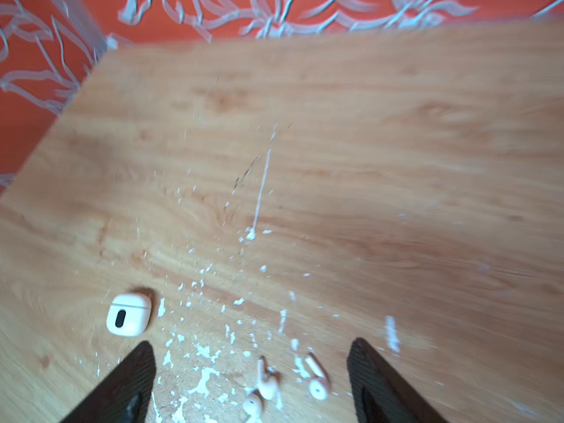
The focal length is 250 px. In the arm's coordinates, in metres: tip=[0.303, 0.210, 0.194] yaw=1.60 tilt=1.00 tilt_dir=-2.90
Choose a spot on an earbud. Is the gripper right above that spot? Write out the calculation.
Earbud: at (320, 385)
Spot straight below the gripper: (305, 353)
Error right in the image: about 0.011 m
Error up in the image: about -0.024 m
Image right, in the arm's axes = (cos(yaw), sin(yaw)) = (cos(1.60), sin(1.60)) = (-0.029, 1.000)
Image up, in the arm's axes = (-sin(yaw), cos(yaw)) = (-1.000, -0.029)
Move = error right * image right + error up * image up = 0.011 * (-0.029, 1.000) + (-0.024) * (-1.000, -0.029) = (0.024, 0.012) m
Goal = tip + move = (0.303, 0.210) + (0.024, 0.012) = (0.327, 0.222) m
Distance to move = sqrt(0.024^2 + 0.012^2) = 0.027 m
Lined up (within 0.02 m)? 0.027 >= 0.02, so no
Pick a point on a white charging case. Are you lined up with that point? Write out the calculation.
White charging case: at (130, 307)
Spot straight below the gripper: (305, 353)
Error right in the image: about -0.200 m
Error up in the image: about 0.047 m
Image right, in the arm's axes = (cos(yaw), sin(yaw)) = (cos(1.60), sin(1.60)) = (-0.029, 1.000)
Image up, in the arm's axes = (-sin(yaw), cos(yaw)) = (-1.000, -0.029)
Move = error right * image right + error up * image up = -0.200 * (-0.029, 1.000) + 0.047 * (-1.000, -0.029) = (-0.041, -0.201) m
Goal = tip + move = (0.303, 0.210) + (-0.041, -0.201) = (0.262, 0.009) m
Distance to move = sqrt((-0.041)^2 + (-0.201)^2) = 0.205 m
Lined up (within 0.02 m)? 0.205 >= 0.02, so no
